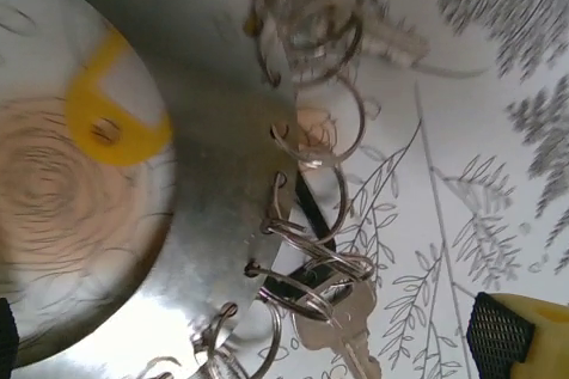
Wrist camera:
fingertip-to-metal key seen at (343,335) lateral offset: 30 mm right
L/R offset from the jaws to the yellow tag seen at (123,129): 25 mm left
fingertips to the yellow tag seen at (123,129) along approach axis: 20 mm
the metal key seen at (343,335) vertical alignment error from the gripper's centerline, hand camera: 34 mm down
